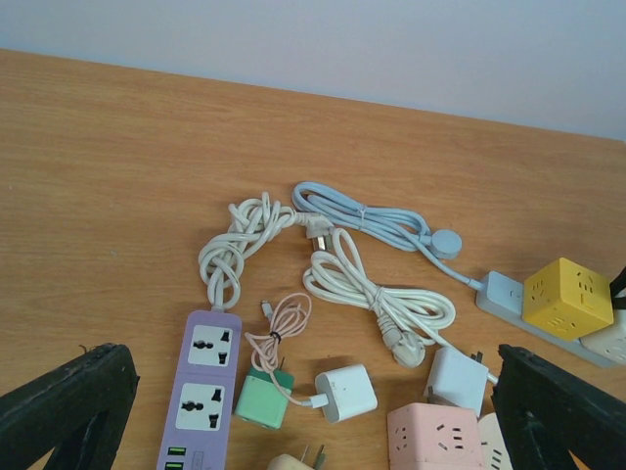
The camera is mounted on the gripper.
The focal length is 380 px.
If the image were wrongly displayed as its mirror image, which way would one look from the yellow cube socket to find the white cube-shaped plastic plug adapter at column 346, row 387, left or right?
Right
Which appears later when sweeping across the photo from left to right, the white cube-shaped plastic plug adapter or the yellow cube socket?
The yellow cube socket
